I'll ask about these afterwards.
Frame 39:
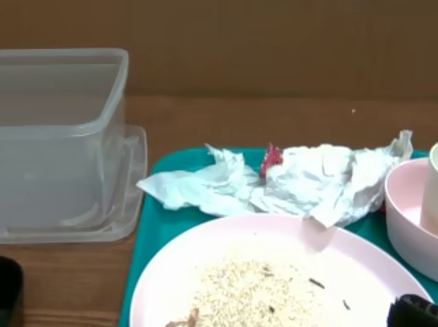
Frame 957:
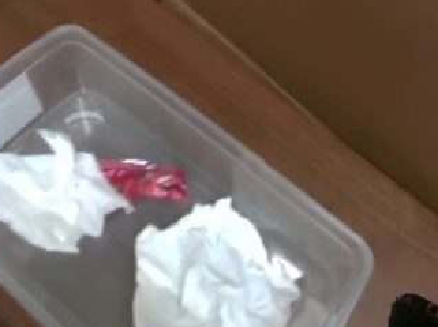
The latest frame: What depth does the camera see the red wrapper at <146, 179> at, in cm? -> 40.5 centimeters
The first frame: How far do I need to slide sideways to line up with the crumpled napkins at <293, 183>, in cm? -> right by 9.5 centimeters
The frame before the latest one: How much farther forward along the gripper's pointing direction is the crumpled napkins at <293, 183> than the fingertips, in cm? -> 24.6 centimeters
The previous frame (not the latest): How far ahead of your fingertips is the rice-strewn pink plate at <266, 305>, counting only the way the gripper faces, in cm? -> 14.7 centimeters
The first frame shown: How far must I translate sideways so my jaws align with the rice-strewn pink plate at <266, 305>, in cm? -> right by 5.8 centimeters
